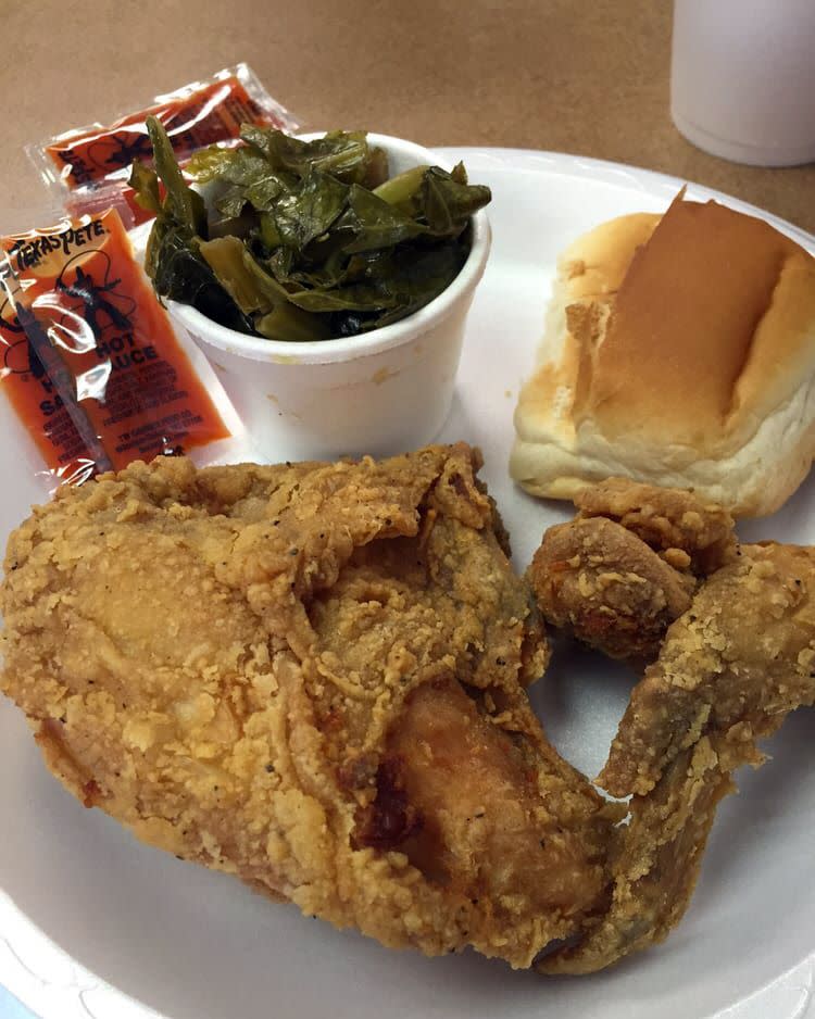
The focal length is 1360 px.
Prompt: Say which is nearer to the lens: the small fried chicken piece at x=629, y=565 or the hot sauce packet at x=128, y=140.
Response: small fried chicken piece

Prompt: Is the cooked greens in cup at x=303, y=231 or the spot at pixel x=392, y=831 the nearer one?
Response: spot at pixel x=392, y=831

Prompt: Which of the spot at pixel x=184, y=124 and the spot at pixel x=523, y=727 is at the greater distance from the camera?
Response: spot at pixel x=184, y=124

